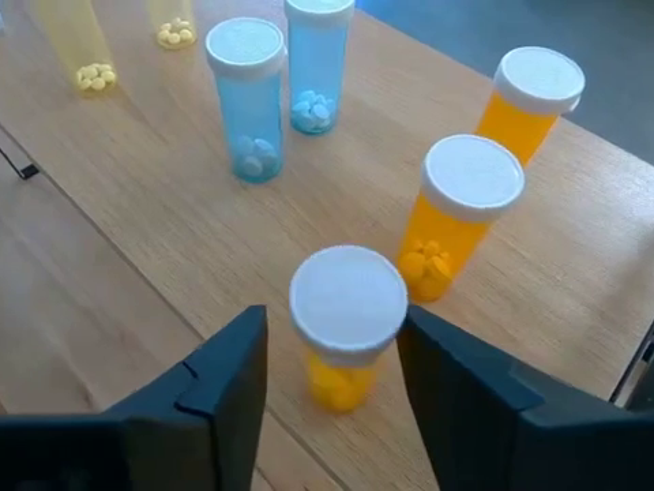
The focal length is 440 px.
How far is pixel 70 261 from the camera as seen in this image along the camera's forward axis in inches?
12.79

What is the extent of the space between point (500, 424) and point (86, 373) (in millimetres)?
293

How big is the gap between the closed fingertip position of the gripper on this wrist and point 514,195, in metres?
0.06

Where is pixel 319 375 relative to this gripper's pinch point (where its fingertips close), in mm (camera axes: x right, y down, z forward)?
(-6, 17, 11)

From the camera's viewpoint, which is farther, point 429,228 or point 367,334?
point 429,228

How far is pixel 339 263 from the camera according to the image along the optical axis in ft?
0.33

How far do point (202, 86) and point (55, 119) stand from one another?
0.239 feet

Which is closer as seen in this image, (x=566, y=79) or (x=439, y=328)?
(x=439, y=328)

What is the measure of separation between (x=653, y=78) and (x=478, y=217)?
7.478ft

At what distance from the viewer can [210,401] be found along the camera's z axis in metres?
0.06

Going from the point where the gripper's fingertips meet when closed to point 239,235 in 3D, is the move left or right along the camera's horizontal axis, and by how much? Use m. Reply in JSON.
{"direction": "left", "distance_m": 0.039}

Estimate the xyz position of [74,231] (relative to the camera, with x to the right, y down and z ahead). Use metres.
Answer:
(-0.203, -0.011, 0.340)

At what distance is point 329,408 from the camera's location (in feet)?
0.47

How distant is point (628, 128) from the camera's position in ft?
5.59

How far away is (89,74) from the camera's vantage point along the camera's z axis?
209 millimetres

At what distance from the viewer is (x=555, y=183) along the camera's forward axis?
0.20m

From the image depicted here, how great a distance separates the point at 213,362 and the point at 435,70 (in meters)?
0.21

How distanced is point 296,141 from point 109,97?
9.8 centimetres

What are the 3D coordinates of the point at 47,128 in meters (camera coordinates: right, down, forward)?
(-0.133, -0.055, 0.200)

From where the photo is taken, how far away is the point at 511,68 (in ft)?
0.47

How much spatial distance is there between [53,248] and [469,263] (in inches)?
12.18

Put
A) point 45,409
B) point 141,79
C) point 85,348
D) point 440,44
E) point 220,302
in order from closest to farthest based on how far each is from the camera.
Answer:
1. point 220,302
2. point 141,79
3. point 45,409
4. point 85,348
5. point 440,44

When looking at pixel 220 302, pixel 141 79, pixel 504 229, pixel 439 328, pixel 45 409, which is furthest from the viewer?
pixel 45 409

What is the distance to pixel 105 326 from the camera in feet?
0.99

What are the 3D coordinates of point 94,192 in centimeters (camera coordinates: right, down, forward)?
(-10.0, -2.3, 18.3)

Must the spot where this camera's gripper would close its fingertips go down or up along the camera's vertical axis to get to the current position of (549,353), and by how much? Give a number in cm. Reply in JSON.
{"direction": "down", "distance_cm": 2.0}
